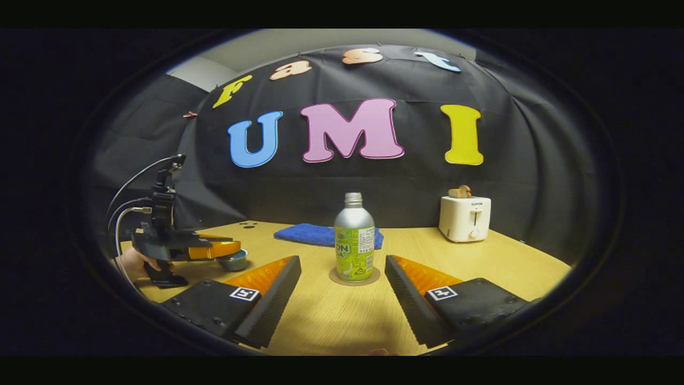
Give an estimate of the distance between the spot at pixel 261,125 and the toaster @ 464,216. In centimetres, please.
About 85.8cm

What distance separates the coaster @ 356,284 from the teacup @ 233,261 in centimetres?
About 23.6cm

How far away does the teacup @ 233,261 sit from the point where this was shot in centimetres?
About 25.5cm

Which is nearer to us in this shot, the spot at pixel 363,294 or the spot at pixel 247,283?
The spot at pixel 247,283

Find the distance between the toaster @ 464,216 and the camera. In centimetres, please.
About 37.8cm

